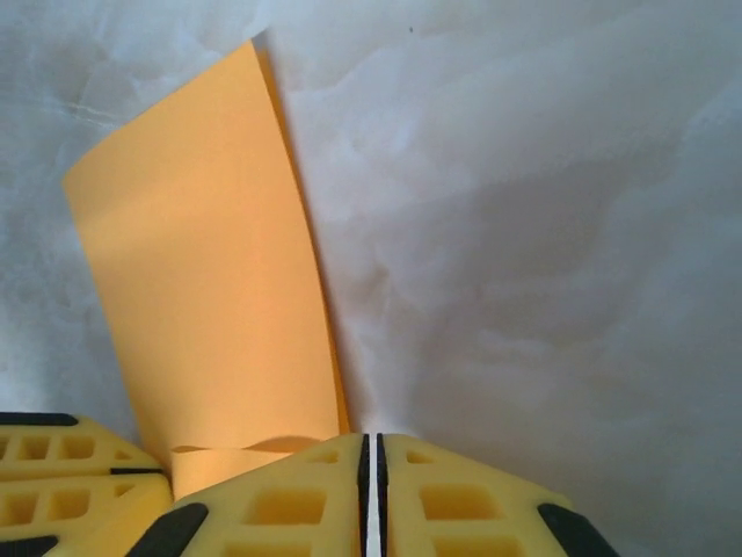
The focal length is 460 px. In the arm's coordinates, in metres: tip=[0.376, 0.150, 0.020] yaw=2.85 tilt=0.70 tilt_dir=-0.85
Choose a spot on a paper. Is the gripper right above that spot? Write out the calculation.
Paper: at (187, 200)
Where the gripper would land: (401, 437)
Offset right in the picture ≈ -0.072 m
Offset up in the picture ≈ 0.056 m
Picture right, in the arm's axes = (cos(yaw), sin(yaw)) = (cos(2.85), sin(2.85)) = (-0.958, 0.287)
Picture up, in the arm's axes = (-sin(yaw), cos(yaw)) = (-0.287, -0.958)
Move = offset right · picture right + offset up · picture up = -0.072 · (-0.958, 0.287) + 0.056 · (-0.287, -0.958) = (0.053, -0.074) m
Goal = tip + move = (0.376, 0.150) + (0.053, -0.074) = (0.429, 0.076) m
Length of the move = √(0.053² + (-0.074)²) = 0.091 m
Lined up (within 0.02 m)? 0.091 ≥ 0.02, so no
